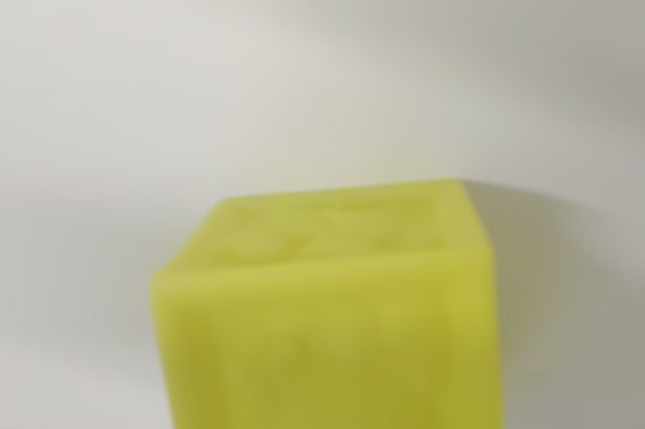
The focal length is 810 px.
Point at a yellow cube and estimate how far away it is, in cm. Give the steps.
Location: (328, 325)
Endpoints: (167, 385), (498, 363)
Apparent span = √((498 - 167)² + (385 - 363)²) = 332 px
Actual span ≈ 5.1 cm
Distance from the camera = focal length · actual span / apparent span = 810 · 5.1 / 332 = 12.4 cm
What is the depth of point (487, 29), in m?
0.162
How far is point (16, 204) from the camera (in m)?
0.173
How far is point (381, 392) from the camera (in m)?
0.128
